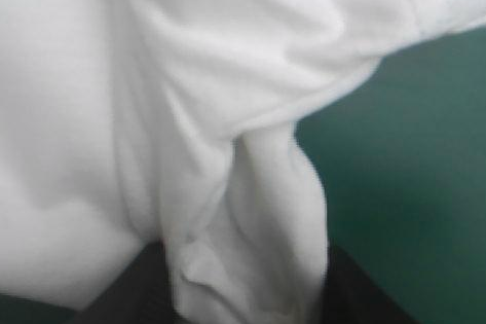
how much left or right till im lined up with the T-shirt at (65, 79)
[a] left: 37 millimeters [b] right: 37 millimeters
a

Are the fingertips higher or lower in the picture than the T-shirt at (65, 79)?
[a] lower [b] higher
a

